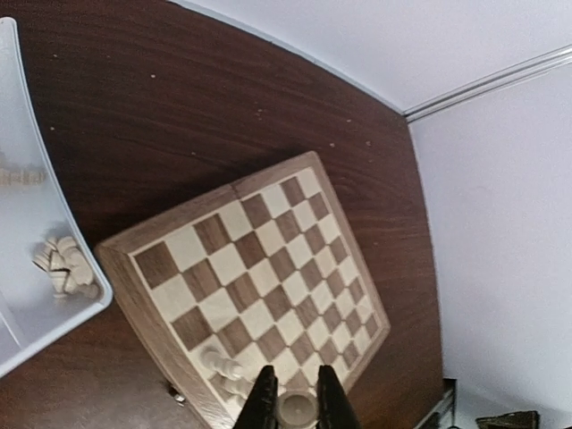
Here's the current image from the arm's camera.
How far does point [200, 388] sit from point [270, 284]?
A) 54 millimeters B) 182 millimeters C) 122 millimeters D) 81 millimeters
C) 122 millimeters
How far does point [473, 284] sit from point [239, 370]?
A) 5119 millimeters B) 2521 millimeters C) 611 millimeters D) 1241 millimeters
C) 611 millimeters
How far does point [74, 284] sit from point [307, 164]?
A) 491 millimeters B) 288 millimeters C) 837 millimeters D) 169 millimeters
B) 288 millimeters
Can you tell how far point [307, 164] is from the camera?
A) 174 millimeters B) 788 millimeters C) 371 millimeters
C) 371 millimeters
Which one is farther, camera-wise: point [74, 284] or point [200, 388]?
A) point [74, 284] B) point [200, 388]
B) point [200, 388]
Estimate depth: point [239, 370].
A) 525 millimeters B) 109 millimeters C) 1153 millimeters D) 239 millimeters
D) 239 millimeters
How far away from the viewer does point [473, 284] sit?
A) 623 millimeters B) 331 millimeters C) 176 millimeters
A) 623 millimeters
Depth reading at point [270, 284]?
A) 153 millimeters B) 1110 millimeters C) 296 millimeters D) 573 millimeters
C) 296 millimeters
